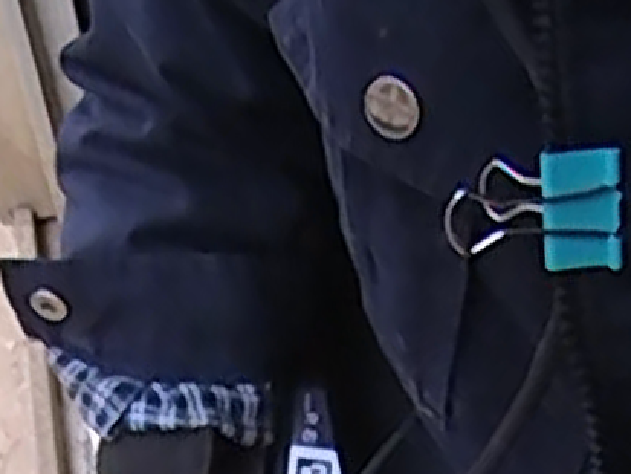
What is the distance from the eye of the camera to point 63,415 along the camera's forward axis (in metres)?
0.640

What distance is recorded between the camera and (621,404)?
0.265 meters

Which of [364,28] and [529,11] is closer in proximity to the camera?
[529,11]

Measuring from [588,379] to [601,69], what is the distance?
0.067 meters

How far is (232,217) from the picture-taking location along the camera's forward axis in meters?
0.440

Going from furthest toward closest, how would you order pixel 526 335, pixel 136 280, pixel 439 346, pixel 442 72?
pixel 136 280, pixel 439 346, pixel 526 335, pixel 442 72

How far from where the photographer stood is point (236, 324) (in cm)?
42.8

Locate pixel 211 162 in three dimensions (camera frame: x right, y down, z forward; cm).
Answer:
(-3.8, -2.7, 43.3)

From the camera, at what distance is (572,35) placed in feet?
0.803

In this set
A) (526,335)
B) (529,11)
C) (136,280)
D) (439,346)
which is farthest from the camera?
(136,280)

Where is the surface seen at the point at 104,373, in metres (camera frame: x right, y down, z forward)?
(-0.075, 0.049, 0.420)

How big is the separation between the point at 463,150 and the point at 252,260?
0.168m

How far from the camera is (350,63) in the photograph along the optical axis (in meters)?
0.289

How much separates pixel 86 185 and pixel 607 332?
0.798ft

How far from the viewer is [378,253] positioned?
0.341 meters

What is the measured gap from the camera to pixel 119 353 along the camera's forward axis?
417mm

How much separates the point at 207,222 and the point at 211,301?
0.031m

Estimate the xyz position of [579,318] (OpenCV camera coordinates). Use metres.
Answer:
(0.056, 0.017, 0.261)

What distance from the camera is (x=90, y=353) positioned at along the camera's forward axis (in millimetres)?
421

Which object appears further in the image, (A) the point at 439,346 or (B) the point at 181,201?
(B) the point at 181,201

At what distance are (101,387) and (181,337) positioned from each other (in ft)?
0.113

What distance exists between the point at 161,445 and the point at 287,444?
5.0cm

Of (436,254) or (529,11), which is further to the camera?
(436,254)
